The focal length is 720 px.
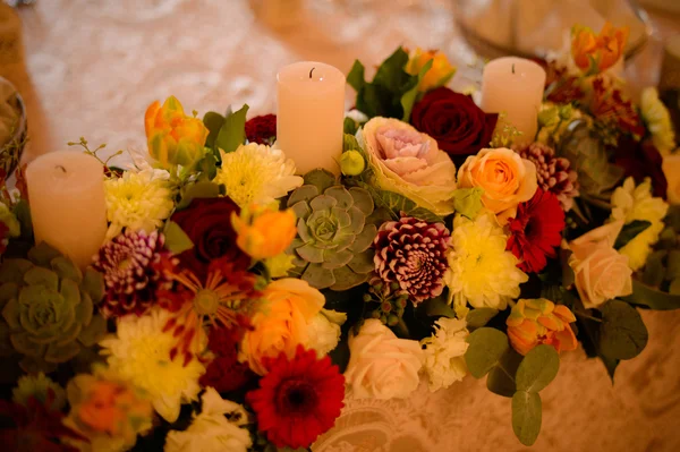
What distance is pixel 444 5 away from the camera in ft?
5.66

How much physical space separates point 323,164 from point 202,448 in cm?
31

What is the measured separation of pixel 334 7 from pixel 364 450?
1.14 metres

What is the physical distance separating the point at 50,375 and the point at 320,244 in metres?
0.27

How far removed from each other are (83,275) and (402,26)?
1177 mm

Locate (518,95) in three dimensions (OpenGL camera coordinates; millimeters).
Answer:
(223, 163, -902)

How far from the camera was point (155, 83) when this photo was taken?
1365 millimetres

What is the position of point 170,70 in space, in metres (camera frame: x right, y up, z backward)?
(-0.33, 0.30, -1.41)

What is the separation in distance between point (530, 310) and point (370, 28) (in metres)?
1.00

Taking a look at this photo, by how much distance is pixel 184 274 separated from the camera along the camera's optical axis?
62 cm

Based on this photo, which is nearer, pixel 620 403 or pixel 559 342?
pixel 559 342

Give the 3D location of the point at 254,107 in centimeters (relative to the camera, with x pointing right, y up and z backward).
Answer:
(-16, 22, -132)

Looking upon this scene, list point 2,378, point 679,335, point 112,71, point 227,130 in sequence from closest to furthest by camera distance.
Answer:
point 2,378 < point 227,130 < point 679,335 < point 112,71

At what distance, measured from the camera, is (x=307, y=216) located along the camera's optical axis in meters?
0.70

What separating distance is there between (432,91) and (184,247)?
16.4 inches

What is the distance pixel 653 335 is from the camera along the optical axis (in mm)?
1068

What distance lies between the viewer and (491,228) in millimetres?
776

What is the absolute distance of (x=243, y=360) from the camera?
67 cm

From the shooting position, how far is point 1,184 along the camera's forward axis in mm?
697

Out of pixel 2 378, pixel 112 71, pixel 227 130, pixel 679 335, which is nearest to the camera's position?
pixel 2 378

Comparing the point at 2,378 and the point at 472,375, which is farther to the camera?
the point at 472,375

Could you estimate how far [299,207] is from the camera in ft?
2.29

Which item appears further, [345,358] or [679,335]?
[679,335]
